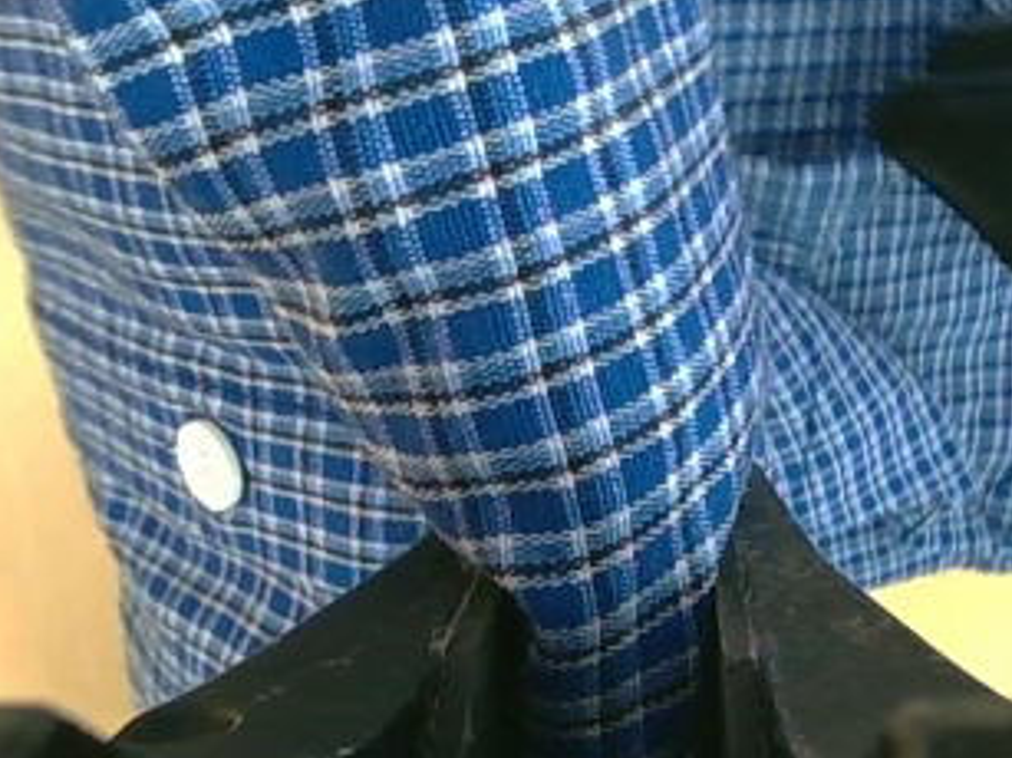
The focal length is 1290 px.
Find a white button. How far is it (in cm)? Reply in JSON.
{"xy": [209, 463], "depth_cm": 18.5}
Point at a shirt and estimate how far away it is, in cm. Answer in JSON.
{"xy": [374, 18], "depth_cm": 8.7}
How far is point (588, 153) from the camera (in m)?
0.10
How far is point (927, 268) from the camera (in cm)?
27.7
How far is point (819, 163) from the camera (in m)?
0.26
